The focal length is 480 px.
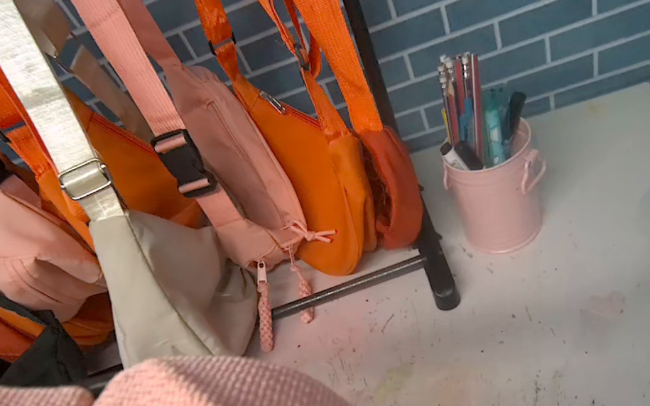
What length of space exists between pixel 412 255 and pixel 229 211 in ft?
0.725

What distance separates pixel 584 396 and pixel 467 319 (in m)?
0.135

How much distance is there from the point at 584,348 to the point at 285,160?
0.406 meters

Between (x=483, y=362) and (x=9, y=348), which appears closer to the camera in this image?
(x=483, y=362)

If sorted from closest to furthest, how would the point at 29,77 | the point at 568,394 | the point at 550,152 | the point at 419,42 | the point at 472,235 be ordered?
the point at 568,394 → the point at 29,77 → the point at 472,235 → the point at 550,152 → the point at 419,42

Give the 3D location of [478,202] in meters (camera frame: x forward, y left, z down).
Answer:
(0.503, -0.167, 0.002)

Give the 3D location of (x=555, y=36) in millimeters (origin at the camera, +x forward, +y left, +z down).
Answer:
(665, -325, -213)

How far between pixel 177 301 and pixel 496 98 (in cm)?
37.5

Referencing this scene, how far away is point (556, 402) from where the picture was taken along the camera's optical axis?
38.3 cm

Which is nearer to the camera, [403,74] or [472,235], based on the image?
[472,235]

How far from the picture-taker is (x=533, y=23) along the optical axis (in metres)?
0.659

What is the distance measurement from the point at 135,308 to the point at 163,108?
183 mm

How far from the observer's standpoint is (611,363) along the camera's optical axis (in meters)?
0.385

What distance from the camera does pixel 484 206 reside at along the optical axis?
0.502m

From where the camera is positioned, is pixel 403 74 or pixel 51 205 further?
pixel 403 74

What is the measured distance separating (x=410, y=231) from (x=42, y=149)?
0.343m

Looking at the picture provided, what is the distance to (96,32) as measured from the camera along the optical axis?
480 millimetres

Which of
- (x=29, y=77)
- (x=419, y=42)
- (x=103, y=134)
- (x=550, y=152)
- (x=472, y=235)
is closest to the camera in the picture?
(x=29, y=77)

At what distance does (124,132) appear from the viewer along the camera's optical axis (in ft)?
1.746

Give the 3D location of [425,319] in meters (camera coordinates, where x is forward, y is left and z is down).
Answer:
(0.506, -0.113, 0.121)

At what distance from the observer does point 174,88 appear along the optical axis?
595mm

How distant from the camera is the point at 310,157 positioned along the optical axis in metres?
0.618

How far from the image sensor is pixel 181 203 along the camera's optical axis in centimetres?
56.6
